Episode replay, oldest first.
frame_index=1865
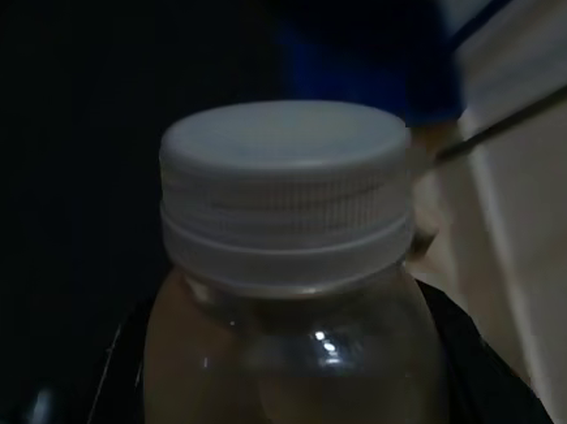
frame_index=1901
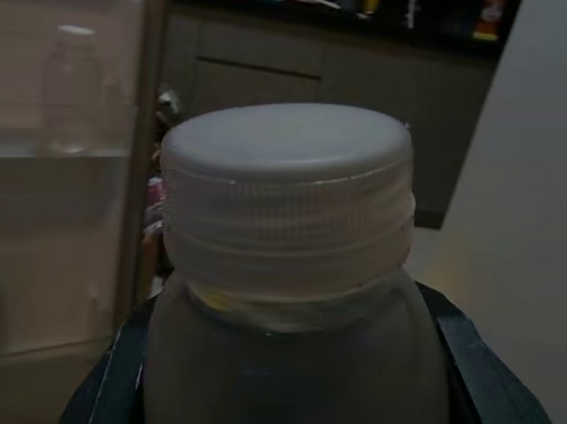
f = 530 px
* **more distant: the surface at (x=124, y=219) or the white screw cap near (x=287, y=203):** the surface at (x=124, y=219)
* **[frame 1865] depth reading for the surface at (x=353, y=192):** 63 millimetres
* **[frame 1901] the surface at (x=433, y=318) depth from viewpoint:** 82 millimetres
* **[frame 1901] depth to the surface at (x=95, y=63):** 479 millimetres
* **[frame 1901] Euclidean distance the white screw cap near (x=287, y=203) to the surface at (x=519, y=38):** 995 millimetres
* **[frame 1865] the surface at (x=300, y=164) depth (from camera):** 60 millimetres
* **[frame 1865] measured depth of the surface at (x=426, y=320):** 75 millimetres
